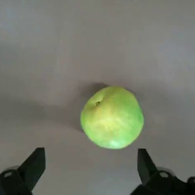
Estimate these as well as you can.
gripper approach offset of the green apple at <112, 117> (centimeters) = 3.2
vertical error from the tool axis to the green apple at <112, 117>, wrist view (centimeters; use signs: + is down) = -2.6
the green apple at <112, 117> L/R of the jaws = right
